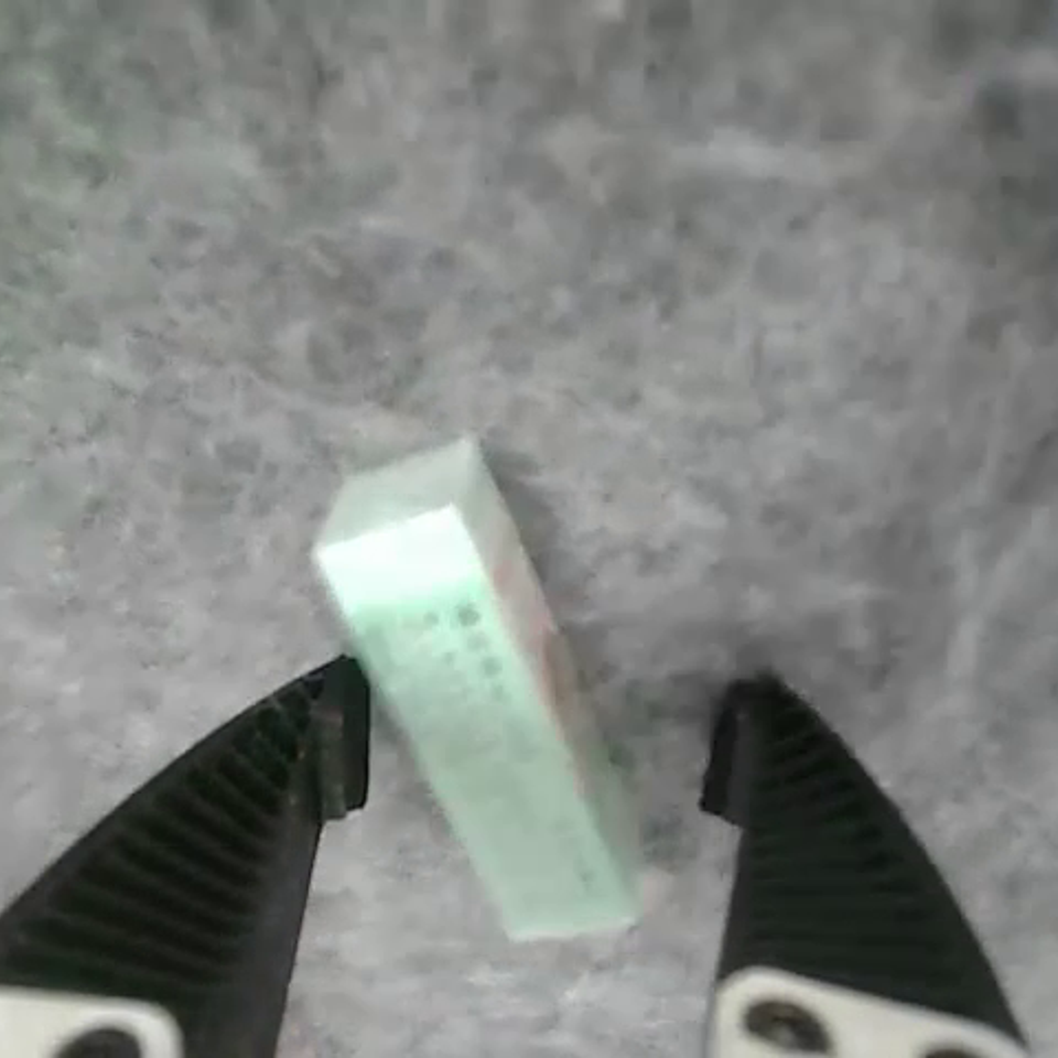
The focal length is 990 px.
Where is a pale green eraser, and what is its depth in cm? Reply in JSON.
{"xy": [488, 706], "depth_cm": 10.7}
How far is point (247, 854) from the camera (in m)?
0.097
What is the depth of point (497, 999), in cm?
15.6
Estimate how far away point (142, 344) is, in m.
0.106
